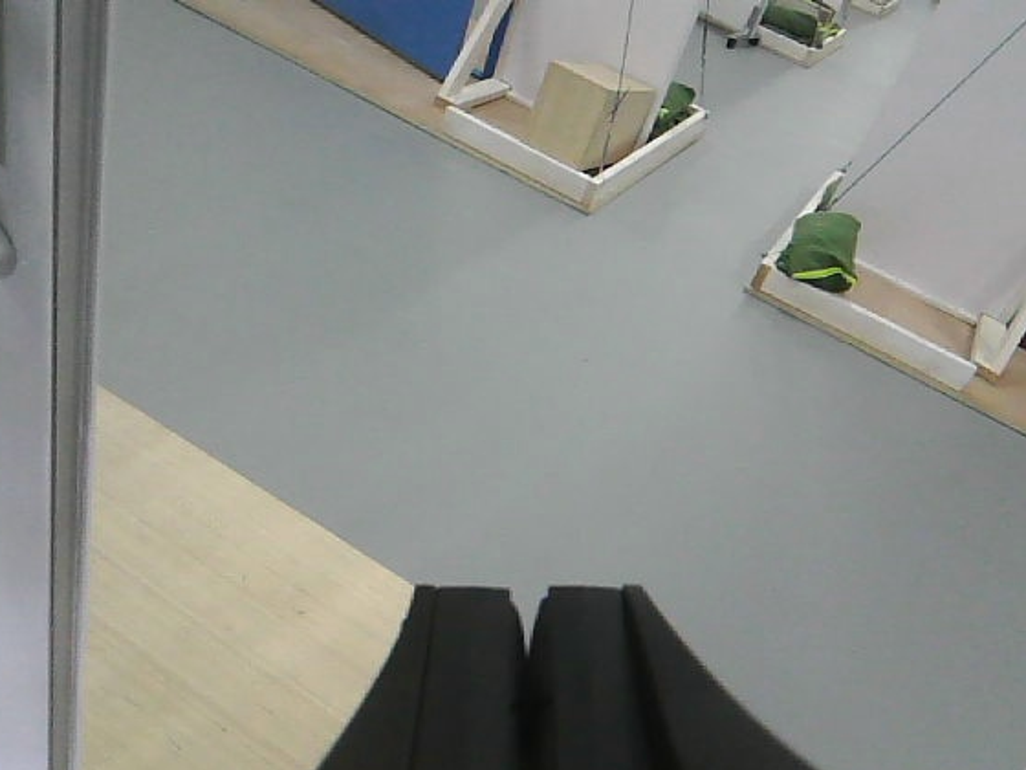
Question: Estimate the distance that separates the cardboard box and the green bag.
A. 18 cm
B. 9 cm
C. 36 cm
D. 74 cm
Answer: D

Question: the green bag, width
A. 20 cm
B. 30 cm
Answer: A

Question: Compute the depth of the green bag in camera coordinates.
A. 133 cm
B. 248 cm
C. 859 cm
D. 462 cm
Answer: B

